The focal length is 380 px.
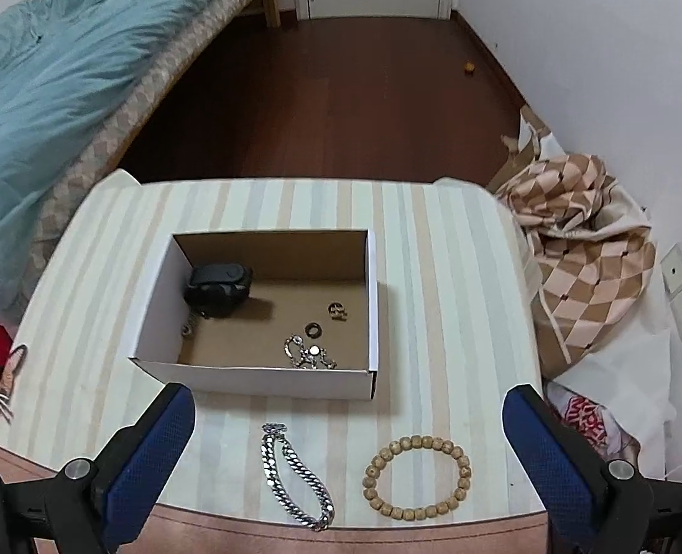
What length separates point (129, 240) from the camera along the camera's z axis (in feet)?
1.341

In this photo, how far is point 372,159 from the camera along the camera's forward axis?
1.147m

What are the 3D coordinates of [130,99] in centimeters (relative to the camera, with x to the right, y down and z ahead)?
(-42.8, -35.9, 63.4)

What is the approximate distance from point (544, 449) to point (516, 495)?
22.5cm

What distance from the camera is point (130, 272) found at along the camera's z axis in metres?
0.383

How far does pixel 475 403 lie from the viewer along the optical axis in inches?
11.42

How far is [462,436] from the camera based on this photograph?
276 millimetres

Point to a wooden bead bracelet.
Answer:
(418,477)

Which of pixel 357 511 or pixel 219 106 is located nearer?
pixel 357 511

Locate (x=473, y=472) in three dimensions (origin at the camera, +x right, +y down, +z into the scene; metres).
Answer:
(0.103, 0.152, 0.259)

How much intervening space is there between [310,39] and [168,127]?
945 millimetres

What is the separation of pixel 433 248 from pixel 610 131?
2.470ft

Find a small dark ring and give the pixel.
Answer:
[314, 331]

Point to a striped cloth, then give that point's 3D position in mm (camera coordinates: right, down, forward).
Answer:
[438,255], at (97, -22, 375)

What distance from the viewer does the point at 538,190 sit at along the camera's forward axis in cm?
66.4

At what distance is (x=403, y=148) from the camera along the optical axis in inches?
46.21

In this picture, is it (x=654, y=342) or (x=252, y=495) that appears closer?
(x=252, y=495)

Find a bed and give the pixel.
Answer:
(40, 62)

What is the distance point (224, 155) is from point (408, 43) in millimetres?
1177

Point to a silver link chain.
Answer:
(296, 479)

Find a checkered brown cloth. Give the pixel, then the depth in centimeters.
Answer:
[581, 255], 66.7 centimeters

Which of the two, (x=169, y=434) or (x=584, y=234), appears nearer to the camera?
(x=169, y=434)

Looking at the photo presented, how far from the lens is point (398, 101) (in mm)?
1341
